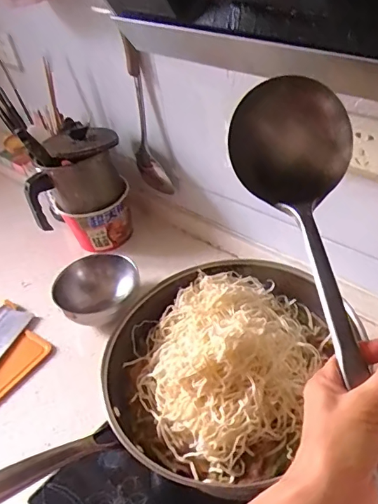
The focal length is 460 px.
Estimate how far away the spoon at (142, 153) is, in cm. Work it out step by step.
Opposite edges: (121, 33), (162, 192)
Real size parallel to the image plane: about 30.2 cm
Size in pixels = sqrt((162 - 121)^2 + (192 - 33)^2) = 164 px
Depth = focal length * real size / size in pixels = 460 * 30.2 / 164 = 84.7 cm
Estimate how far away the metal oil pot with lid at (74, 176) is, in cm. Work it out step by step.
Opposite edges: (25, 182), (118, 143)
Real size parallel to the image plane: about 18.9 cm
Size in pixels = sqrt((118 - 25)^2 + (182 - 143)^2) = 101 px
Depth = focal length * real size / size in pixels = 460 * 18.9 / 101 = 86.1 cm
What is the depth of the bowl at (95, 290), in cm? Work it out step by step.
Opposite edges: (51, 288), (138, 288)
Real size parallel to the image plane: about 15.0 cm
Size in pixels = 138 - 51 = 87 px
Depth = focal length * real size / size in pixels = 460 * 15.0 / 87 = 79.3 cm
